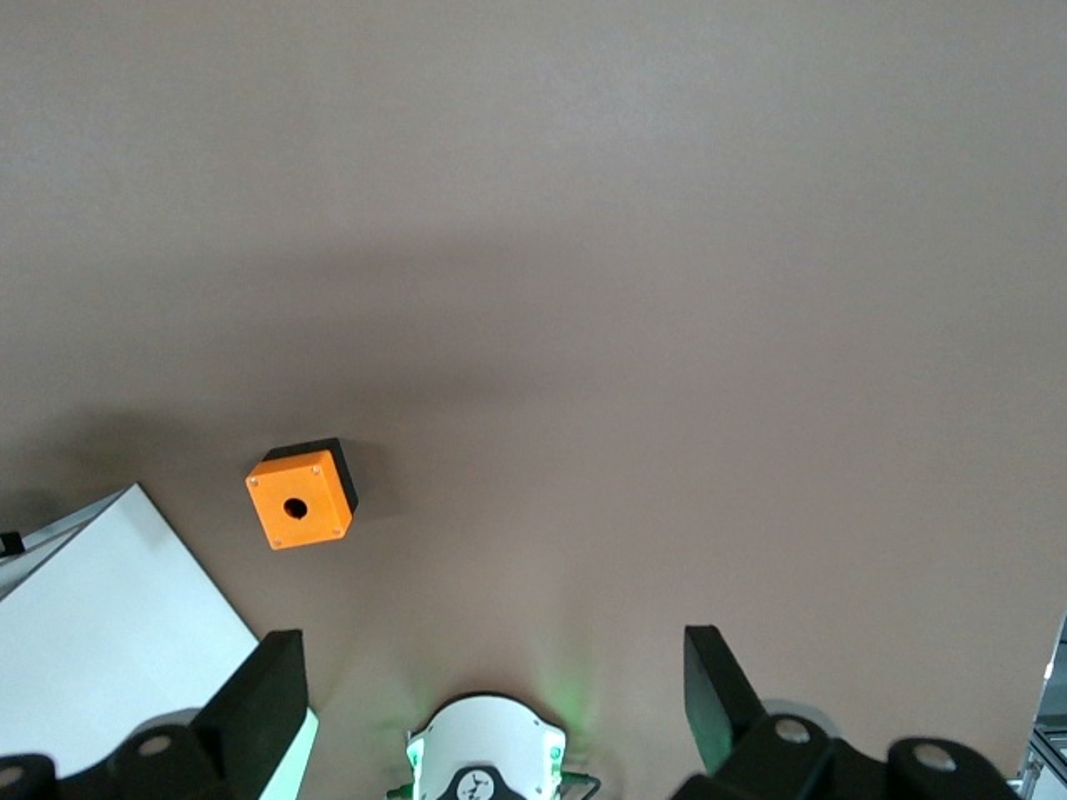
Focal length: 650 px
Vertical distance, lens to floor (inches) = 23.1
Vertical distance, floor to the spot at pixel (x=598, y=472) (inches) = 0.0
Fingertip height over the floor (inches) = 17.9
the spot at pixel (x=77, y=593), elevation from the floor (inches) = 5.8
